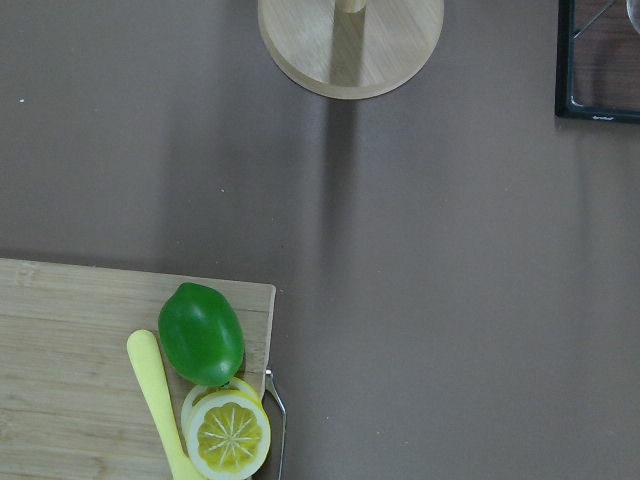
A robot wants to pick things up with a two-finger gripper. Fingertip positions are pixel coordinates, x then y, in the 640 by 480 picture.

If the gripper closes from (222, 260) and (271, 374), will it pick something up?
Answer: No

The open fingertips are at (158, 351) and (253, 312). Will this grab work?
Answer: Yes

